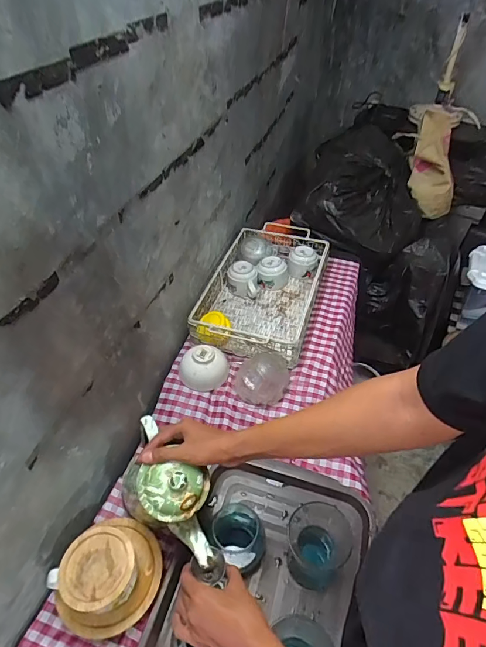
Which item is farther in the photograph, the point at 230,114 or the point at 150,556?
the point at 230,114

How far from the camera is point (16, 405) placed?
1.545 feet

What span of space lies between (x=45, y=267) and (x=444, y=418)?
1.516 feet

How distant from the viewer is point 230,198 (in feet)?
3.480

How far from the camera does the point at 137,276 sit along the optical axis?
68.2 centimetres

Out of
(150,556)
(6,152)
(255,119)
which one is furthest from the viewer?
(255,119)

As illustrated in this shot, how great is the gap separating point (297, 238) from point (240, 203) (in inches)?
7.95

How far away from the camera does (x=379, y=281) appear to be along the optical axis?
1.241 meters

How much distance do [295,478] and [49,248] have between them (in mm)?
564

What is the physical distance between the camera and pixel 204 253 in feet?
3.173

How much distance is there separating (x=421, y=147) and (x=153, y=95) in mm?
1024

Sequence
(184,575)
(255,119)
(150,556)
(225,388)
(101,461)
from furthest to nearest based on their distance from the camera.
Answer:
(255,119) → (225,388) → (101,461) → (150,556) → (184,575)

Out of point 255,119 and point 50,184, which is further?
point 255,119

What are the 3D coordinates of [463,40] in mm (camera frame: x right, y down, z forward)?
(914, -1176, 1613)

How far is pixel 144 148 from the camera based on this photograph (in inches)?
23.85

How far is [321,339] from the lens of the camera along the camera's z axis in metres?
0.934

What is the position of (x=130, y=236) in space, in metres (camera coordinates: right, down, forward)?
(-0.183, -0.141, 0.631)

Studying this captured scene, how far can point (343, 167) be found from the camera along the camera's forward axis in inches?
48.39

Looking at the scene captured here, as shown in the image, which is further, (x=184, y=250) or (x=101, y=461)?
(x=184, y=250)

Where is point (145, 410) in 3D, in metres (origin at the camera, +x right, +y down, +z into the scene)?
(-0.206, 0.185, 0.821)

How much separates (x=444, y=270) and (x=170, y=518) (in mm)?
1028

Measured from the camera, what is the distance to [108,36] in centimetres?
47.1

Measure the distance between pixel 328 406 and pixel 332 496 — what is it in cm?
34.0
